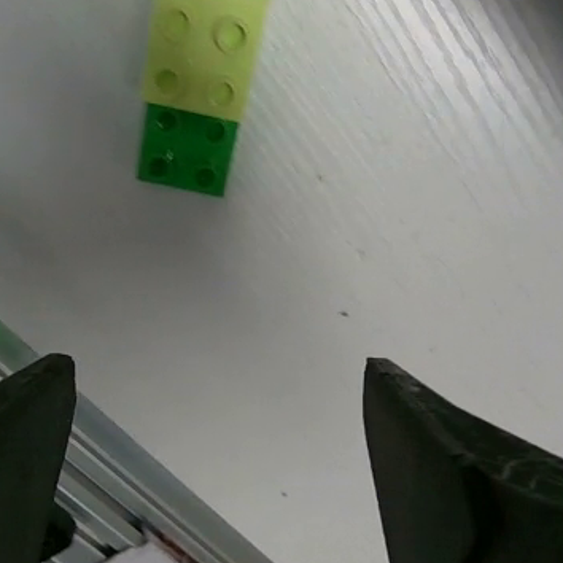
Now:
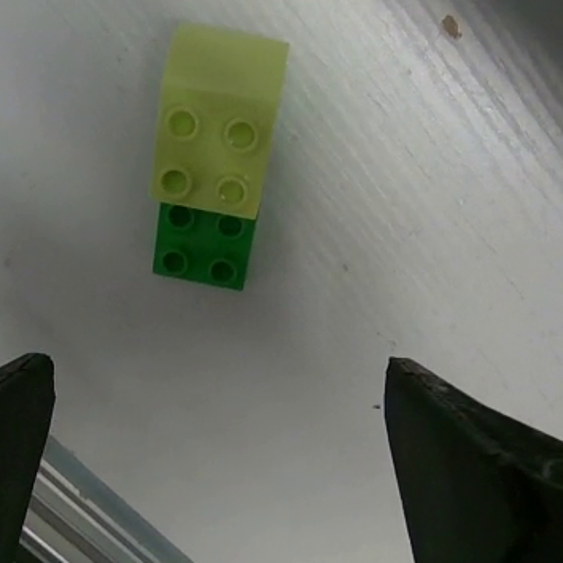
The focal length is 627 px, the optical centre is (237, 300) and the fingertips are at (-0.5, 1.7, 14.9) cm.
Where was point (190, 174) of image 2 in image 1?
[181, 74]
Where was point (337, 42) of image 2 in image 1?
out of view
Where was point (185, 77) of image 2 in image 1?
out of view
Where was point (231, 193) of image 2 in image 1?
[220, 95]
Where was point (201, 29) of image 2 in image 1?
out of view
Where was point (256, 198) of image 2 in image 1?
[244, 101]
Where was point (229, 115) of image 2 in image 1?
[222, 16]
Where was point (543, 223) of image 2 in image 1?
[501, 137]
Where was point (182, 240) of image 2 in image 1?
[167, 145]
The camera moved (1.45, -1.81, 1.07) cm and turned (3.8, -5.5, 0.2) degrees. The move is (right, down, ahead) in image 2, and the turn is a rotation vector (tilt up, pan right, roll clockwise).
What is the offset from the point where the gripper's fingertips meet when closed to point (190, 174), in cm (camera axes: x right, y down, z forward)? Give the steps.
In image 1: (181, 74)
Lens distortion: small
With the camera's turn undone = (181, 74) rotated by (-3.8, 5.5, -0.2) degrees = (241, 121)
Parallax in y = 121 - 174 = -53 px
Pixels from centre = 121 - 300 = -179 px
Depth = (focal length * move down - pixels from centre * move ahead) / parallax = (627 * (-1.81) - (-179) * 1.07) / (-53) = (-1134.87 - (-191.53)) / (-53) = -943.34 / (-53) = 17.8 cm
Right of the camera = (x - centre x) * depth / focal length = (190 - 237) * 17.8 / 627 = -1.3 cm
Down from the camera = (y - centre y) * depth / focal length = (174 - 300) * 17.8 / 627 = -3.6 cm
From the fingertips = (right, down, depth) - fingertips = (-1.3, -3.6, 17.8) - (-0.5, 1.7, 14.9) = (-0.8, -5.3, 2.9) cm
Is that point where the fingertips would close? no
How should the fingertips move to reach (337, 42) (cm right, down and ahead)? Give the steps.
In image 1: out of view, so can't triangulate
Estimated depth ≈ 18.3 cm
Right of the camera = (x - centre x) * depth / focal length = (337 - 237) * 18.3 / 627 = 2.9 cm
Down from the camera = (y - centre y) * depth / focal length = (42 - 300) * 18.3 / 627 = -7.5 cm
From the fingertips = (right, down, depth) - fingertips = (2.9, -7.5, 18.3) - (-0.5, 1.7, 14.9) = (3.4, -9.2, 3.4) cm
Is that point where the fingertips would close? no
